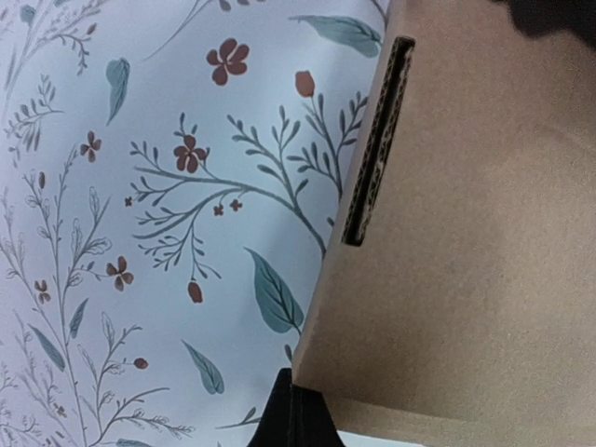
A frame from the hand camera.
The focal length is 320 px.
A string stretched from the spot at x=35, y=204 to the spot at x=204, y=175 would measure 10 centimetres.
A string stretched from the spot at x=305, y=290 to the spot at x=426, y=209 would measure 5 centimetres.
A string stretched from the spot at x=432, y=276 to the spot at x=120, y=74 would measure 13 centimetres.
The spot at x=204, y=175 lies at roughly 11 centimetres from the camera.
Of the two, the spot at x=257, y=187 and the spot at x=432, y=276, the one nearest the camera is the spot at x=432, y=276.
